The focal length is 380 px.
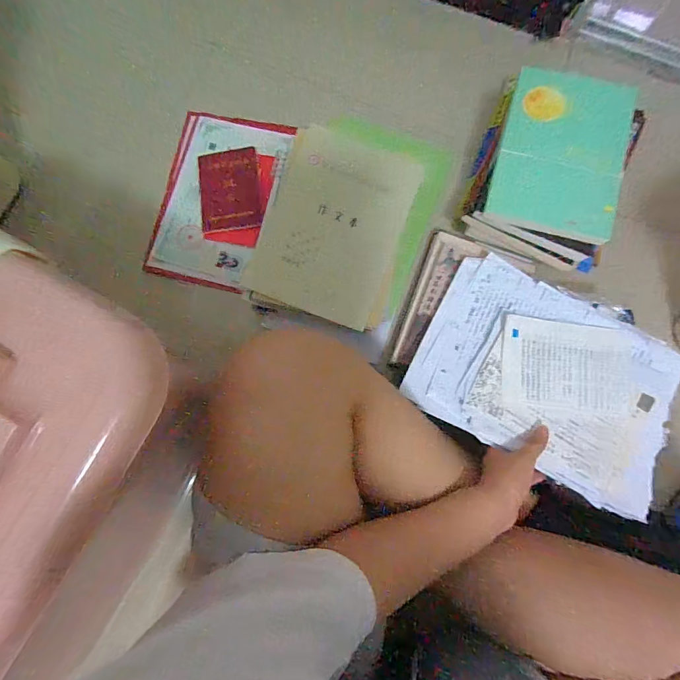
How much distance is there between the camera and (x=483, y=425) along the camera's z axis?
42.3 cm

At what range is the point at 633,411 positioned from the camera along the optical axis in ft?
1.440

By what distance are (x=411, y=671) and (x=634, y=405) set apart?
371 millimetres

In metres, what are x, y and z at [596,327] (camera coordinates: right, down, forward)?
(0.314, -0.016, 0.460)

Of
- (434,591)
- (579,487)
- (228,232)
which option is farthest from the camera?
(228,232)

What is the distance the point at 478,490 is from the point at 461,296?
23.2cm

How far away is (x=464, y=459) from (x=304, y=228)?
351mm

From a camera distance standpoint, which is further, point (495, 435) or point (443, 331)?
point (443, 331)

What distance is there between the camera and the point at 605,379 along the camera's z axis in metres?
0.447

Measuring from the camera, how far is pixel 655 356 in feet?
1.489

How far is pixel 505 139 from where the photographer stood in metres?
0.456

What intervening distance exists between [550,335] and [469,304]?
10.1cm

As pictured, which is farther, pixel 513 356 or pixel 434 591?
pixel 513 356

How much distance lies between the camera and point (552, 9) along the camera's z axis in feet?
1.912

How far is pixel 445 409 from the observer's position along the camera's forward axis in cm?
43.2

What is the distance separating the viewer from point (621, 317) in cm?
47.7

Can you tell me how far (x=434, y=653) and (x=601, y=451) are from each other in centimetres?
27.9

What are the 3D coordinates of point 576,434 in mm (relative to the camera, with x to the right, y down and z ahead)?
(271, 108, 431)

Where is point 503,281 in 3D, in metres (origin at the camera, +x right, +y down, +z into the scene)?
(0.209, -0.075, 0.480)

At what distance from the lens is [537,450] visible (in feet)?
1.350

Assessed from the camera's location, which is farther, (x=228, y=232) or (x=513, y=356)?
(x=228, y=232)

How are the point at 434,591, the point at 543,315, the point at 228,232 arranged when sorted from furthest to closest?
the point at 228,232 > the point at 543,315 > the point at 434,591

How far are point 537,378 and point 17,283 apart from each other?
0.505 m
